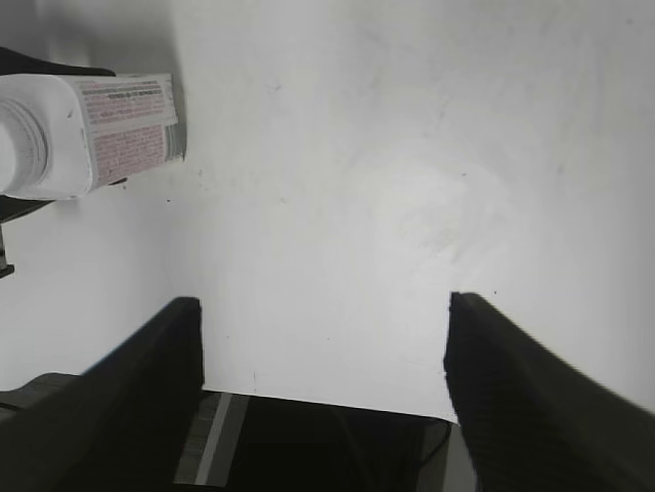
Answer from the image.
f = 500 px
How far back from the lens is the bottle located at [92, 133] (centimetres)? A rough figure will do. It's 23cm away.
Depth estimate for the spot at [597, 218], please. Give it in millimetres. It's roughly 268mm from the lens.
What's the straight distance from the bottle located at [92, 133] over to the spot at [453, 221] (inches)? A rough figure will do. 8in or so.
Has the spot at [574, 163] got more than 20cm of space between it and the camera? yes
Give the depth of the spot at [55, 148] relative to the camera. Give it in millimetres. About 218mm from the camera.
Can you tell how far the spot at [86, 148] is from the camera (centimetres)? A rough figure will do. The spot at [86, 148] sits about 22cm away.
